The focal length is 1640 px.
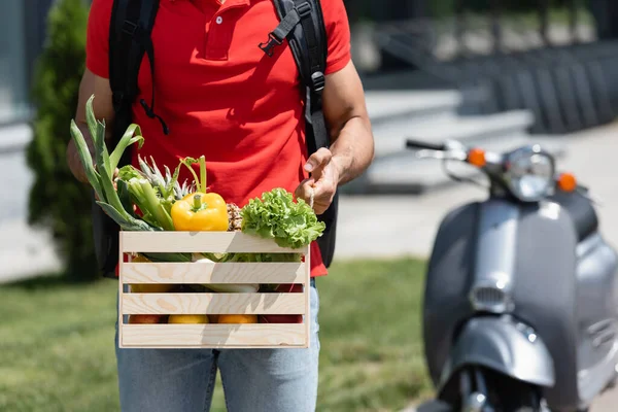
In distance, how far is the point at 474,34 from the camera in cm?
2557

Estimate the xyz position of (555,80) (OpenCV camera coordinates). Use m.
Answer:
(3.78, -1.92, 25.10)

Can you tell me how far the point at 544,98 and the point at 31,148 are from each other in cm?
1424

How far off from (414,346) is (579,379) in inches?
99.1

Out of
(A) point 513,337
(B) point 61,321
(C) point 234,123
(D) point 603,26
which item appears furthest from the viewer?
(D) point 603,26

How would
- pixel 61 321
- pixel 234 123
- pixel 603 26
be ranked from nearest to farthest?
pixel 234 123
pixel 61 321
pixel 603 26

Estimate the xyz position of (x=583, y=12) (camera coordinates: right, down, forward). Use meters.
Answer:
(5.27, -3.71, 31.46)

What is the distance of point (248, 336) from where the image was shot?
11.3ft

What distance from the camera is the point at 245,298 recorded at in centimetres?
342

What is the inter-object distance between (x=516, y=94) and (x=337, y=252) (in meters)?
11.7

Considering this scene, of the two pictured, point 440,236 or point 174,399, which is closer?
point 174,399

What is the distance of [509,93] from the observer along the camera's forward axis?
74.4ft

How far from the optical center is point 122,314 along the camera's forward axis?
11.2ft

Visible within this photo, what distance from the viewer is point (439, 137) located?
1795 centimetres

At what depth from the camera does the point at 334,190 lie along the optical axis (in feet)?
11.8

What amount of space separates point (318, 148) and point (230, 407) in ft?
2.14

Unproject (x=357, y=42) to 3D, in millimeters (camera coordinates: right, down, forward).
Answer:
(673, -2246, 22531)

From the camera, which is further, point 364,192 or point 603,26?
point 603,26

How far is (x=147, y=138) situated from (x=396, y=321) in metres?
5.43

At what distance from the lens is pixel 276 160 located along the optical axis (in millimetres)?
3796

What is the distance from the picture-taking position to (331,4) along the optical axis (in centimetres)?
392

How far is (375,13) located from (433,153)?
56.9 feet

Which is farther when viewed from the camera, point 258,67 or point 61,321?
point 61,321
